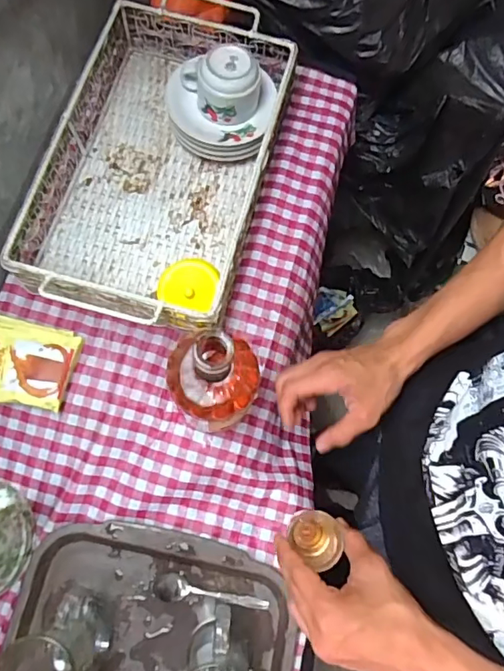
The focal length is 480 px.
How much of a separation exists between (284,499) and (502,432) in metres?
0.333

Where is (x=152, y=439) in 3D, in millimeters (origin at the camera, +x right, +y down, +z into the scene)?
(-119, 122, 570)

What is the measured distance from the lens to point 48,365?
21.75 inches

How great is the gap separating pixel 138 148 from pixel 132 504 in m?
0.461

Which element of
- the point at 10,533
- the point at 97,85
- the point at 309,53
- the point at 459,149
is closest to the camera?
the point at 10,533

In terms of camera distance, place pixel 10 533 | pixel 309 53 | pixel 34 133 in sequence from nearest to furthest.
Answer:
1. pixel 10 533
2. pixel 34 133
3. pixel 309 53

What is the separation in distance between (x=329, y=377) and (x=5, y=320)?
382mm

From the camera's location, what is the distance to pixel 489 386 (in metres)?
0.320

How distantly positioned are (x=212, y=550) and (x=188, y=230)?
15.36 inches

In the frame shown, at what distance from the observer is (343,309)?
3.899ft

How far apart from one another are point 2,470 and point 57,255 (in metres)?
0.269

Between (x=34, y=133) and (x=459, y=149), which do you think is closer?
(x=34, y=133)

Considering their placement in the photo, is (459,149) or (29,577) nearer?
(29,577)

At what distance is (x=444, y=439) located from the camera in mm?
368

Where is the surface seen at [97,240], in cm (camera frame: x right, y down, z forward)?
(-20.1, -12.3, 61.8)

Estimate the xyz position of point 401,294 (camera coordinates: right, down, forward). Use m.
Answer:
(0.359, -0.100, 1.181)

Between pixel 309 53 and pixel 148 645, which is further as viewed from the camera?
pixel 309 53

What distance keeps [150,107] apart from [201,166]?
4.70 inches

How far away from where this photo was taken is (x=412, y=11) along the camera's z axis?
0.707 metres

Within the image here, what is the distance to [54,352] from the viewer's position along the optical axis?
0.557 metres

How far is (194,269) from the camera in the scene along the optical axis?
574 mm

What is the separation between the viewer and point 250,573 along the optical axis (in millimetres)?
553

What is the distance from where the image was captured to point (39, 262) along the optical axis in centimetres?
60.2
